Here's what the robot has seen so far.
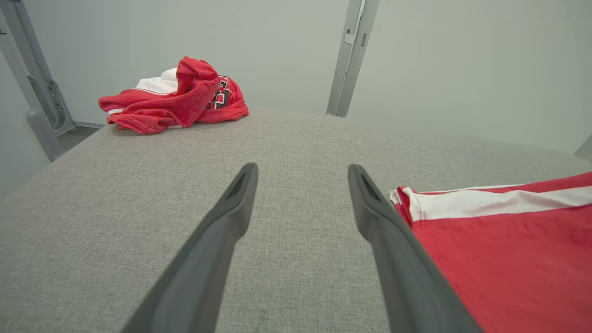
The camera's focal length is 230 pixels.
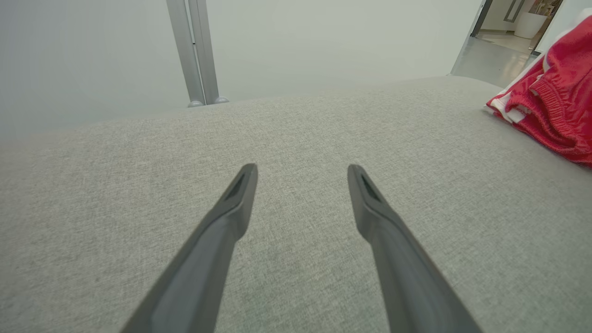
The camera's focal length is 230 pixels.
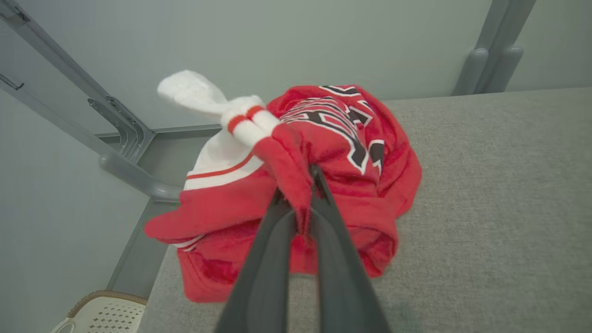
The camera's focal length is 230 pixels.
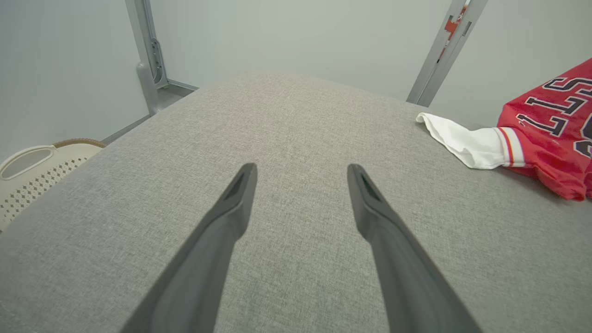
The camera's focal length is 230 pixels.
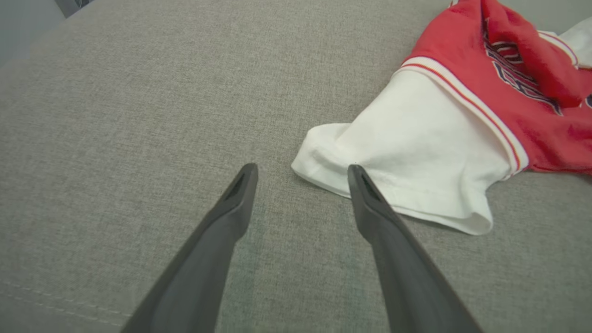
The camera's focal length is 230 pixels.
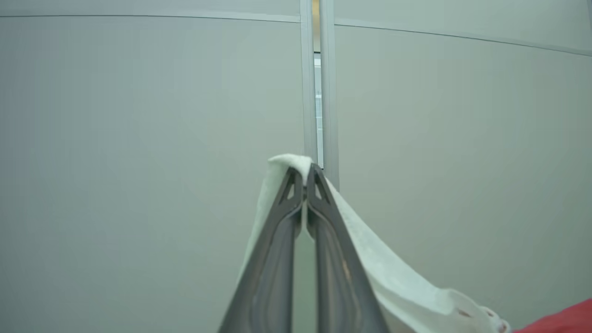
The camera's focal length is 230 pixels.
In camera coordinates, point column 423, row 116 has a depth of 591 millimeters.
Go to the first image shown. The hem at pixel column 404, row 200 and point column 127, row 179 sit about 311 millimeters from each other.
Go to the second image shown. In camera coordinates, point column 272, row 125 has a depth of 259 millimeters.
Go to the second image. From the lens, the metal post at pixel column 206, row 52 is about 531 millimeters away.
